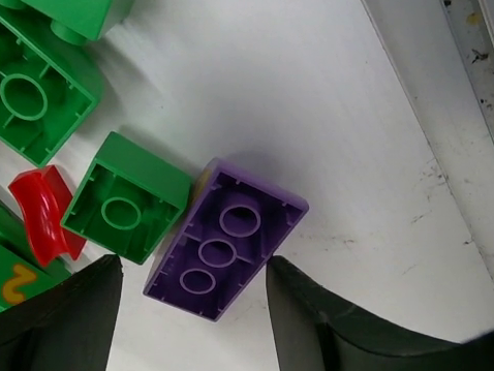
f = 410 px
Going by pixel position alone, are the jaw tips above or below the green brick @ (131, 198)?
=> The jaw tips appear below the green brick @ (131, 198) in the frame.
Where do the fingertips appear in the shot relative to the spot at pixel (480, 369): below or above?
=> In the shot, the fingertips are above the spot at pixel (480, 369).
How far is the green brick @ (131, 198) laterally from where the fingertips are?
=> Maybe 1.8 cm to the left.
